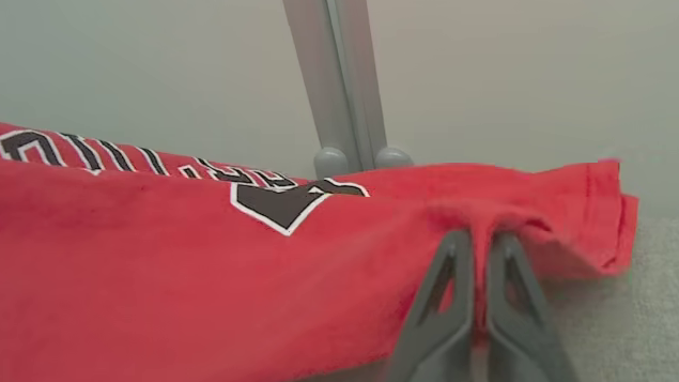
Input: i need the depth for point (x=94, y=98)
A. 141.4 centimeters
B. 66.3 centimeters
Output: B. 66.3 centimeters
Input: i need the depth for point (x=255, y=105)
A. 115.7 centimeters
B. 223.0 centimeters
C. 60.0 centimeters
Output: C. 60.0 centimeters
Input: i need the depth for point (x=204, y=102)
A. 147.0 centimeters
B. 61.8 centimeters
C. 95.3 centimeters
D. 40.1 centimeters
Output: B. 61.8 centimeters
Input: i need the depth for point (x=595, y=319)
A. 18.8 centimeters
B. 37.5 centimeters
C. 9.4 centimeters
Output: A. 18.8 centimeters
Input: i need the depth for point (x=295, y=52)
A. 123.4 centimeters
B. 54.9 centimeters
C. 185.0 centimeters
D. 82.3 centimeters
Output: B. 54.9 centimeters
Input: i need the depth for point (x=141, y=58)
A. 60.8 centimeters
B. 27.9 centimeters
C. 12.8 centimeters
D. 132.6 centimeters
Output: A. 60.8 centimeters
